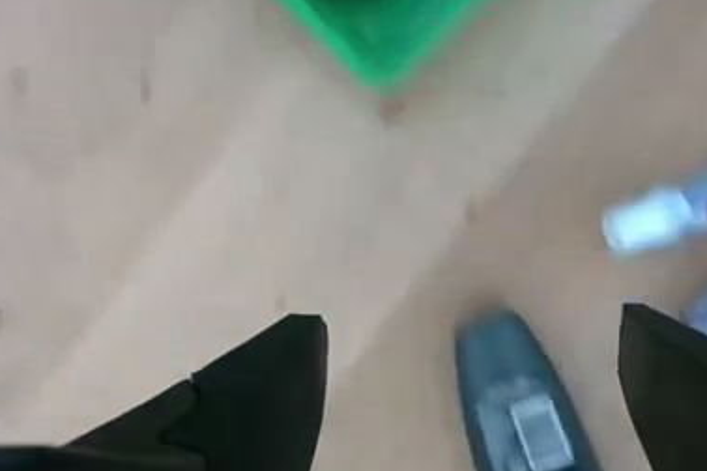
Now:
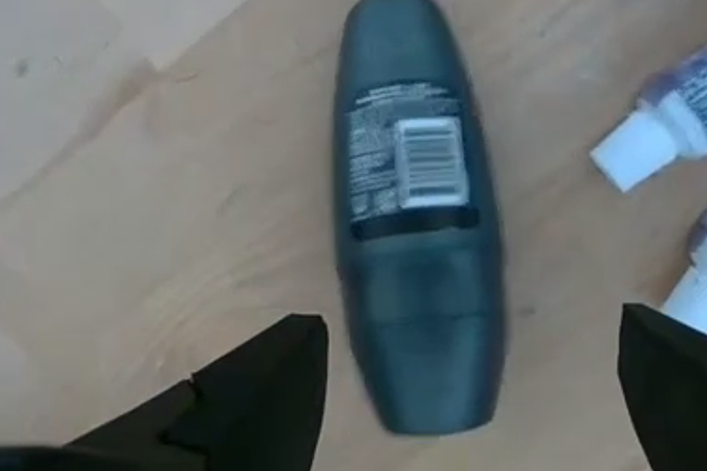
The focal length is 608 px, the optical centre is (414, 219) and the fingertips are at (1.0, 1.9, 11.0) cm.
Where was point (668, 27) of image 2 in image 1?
[675, 283]
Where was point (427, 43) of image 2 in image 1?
[516, 344]
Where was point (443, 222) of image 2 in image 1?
out of view
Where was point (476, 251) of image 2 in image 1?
out of view
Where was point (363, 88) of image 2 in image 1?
[481, 387]
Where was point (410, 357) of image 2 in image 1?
out of view
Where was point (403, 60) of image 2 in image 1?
[502, 359]
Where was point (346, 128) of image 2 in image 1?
[475, 414]
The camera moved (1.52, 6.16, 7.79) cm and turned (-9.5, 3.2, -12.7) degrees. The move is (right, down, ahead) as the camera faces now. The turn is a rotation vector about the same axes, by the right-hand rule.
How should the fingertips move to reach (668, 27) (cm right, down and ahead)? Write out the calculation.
In image 1: (675, 283)
Lens distortion: small
Without the rotation = (675, 283) rotated by (9.5, -3.2, 12.7) degrees = (625, 233)
Parallax in y = 233 - 27 = 206 px
Pixels from centre = 233 - 219 = 14 px
Depth = (focal length * move down - pixels from centre * move ahead) / parallax = (608 * 6.16 - 14 * 7.79) / 206 = (3745.28 - 109.06) / 206 = 3636.22 / 206 = 17.7 cm
Right of the camera ≈ 7.5 cm
Down from the camera ≈ -5.7 cm
Offset = (right, down, depth) - fingertips = (7.5, -5.7, 17.7) - (1.0, 1.9, 11.0) = (6.5, -7.6, 6.7) cm
Between the fingers? no
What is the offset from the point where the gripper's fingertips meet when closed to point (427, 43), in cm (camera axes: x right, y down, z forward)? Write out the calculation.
In image 1: (516, 344)
Lens distortion: small
Without the rotation = (516, 344) rotated by (9.5, -3.2, 12.7) degrees = (462, 257)
Parallax in y = 257 - 43 = 214 px
Pixels from centre = 257 - 219 = 38 px
Depth = (focal length * move down - pixels from centre * move ahead) / parallax = (608 * 6.16 - 38 * 7.79) / 214 = (3745.28 - 296.02) / 214 = 3449.26 / 214 = 16.1 cm
Right of the camera = (x - centre x) * depth / focal length = (427 - 414) * 16.1 / 608 = 0.3 cm
Down from the camera = (y - centre y) * depth / focal length = (43 - 219) * 16.1 / 608 = -4.7 cm
Offset = (right, down, depth) - fingertips = (0.3, -4.7, 16.1) - (1.0, 1.9, 11.0) = (-0.7, -6.6, 5.1) cm
Between the fingers? no
